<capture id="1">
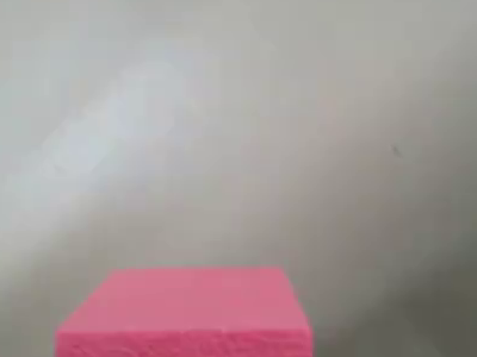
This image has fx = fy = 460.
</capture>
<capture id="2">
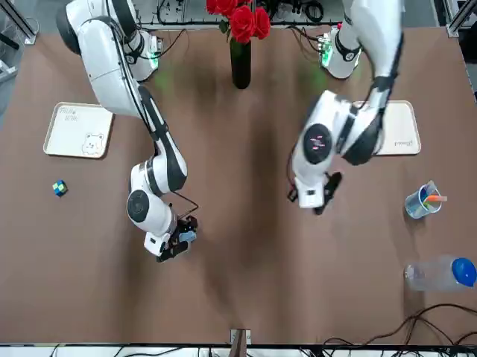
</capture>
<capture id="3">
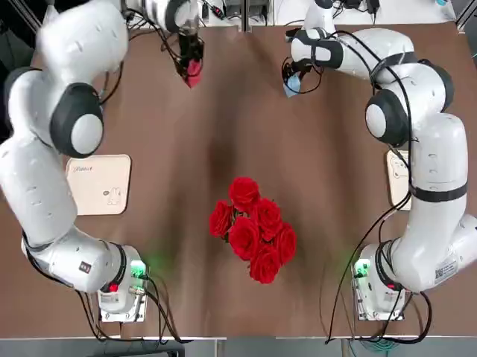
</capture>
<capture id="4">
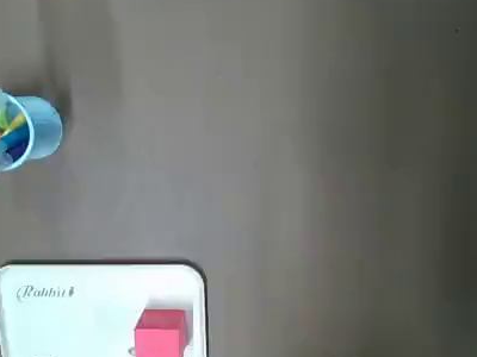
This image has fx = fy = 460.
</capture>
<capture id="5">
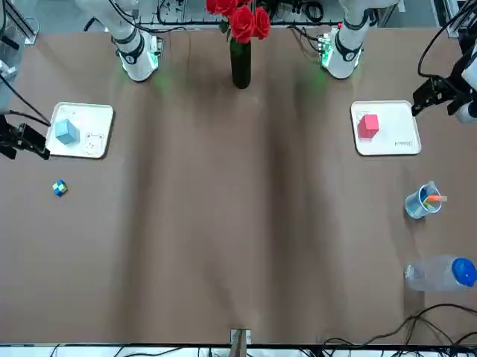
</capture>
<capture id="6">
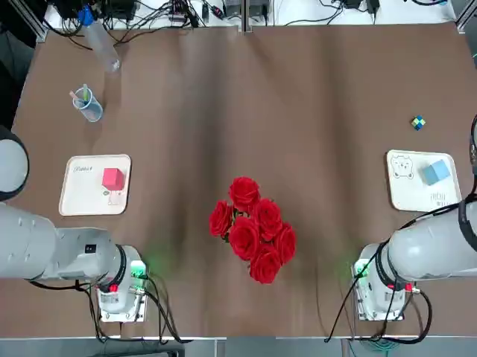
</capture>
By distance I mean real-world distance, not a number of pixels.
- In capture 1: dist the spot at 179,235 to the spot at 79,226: 86 millimetres
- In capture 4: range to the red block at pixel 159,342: 592 millimetres
